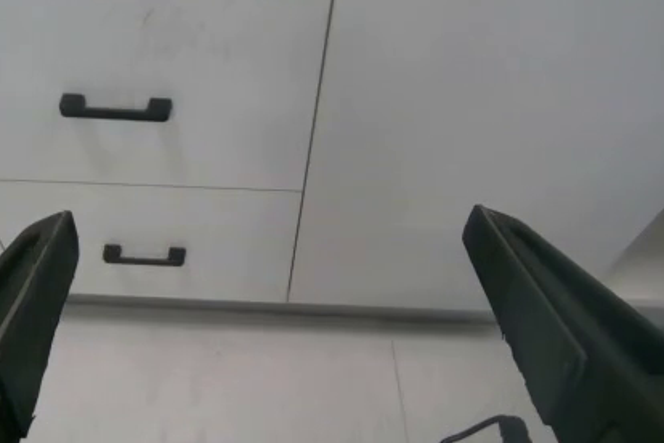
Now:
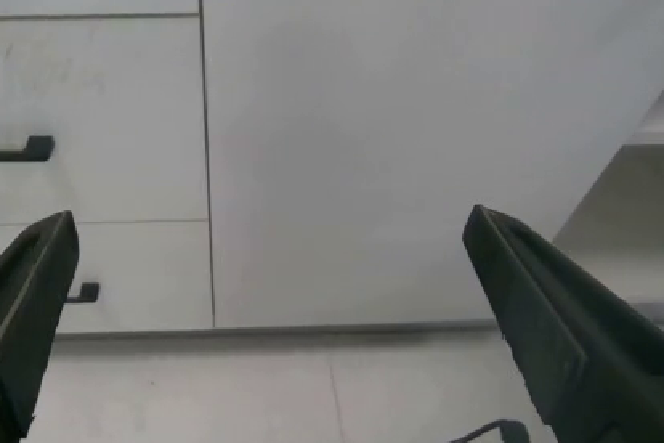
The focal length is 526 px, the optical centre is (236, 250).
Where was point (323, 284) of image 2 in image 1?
[399, 266]
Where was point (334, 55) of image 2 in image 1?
[451, 34]
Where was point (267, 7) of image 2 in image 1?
out of view
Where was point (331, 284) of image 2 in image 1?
[407, 266]
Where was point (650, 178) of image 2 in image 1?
out of view
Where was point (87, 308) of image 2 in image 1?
[172, 272]
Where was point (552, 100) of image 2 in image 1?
[658, 90]
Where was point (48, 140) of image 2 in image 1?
[168, 103]
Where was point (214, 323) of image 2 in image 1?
[287, 297]
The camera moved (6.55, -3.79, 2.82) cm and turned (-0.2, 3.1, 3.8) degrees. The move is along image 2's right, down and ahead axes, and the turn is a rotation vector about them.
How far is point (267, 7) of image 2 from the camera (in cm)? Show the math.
In image 1: out of view, so can't triangulate
Estimated depth ≈ 37.8 cm
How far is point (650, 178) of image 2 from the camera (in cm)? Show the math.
In image 1: out of view, so can't triangulate
Estimated depth ≈ 89.4 cm
